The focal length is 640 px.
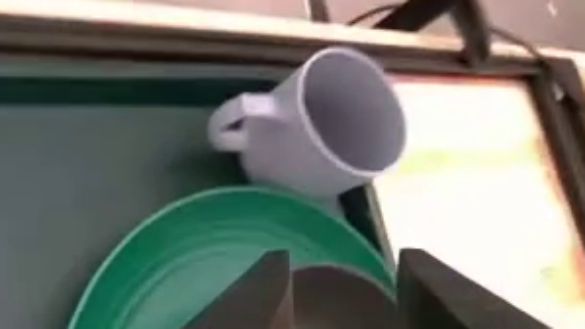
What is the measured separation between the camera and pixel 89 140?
39.0 cm

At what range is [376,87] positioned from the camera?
424mm

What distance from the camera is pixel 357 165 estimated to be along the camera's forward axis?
42.9 cm

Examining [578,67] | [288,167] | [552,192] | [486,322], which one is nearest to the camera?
[486,322]

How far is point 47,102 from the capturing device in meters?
0.38

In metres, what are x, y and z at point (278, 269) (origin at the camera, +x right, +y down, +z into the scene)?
(-0.002, 0.016, 0.097)

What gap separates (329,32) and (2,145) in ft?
0.89

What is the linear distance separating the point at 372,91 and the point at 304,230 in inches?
4.07

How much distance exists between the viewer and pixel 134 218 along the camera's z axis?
1.275 ft

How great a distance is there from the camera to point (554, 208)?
65.1cm

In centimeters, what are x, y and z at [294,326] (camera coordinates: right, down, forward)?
(0.1, 9.4, 36.8)

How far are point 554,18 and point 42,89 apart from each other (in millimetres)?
2714

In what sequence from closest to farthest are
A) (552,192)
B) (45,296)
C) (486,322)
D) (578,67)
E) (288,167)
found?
(486,322)
(45,296)
(288,167)
(552,192)
(578,67)

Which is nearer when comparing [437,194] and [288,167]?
[288,167]

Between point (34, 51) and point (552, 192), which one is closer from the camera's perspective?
point (34, 51)

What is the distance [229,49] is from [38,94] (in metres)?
0.14

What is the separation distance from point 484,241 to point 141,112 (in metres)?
0.33

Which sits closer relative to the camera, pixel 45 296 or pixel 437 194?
pixel 45 296

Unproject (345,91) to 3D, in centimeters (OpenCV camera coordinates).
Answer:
(3.6, -4.9, 43.0)

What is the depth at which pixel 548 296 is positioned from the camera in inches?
23.36

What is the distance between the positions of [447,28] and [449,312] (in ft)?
2.23

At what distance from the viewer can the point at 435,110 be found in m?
0.59

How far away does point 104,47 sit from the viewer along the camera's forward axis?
0.40 metres
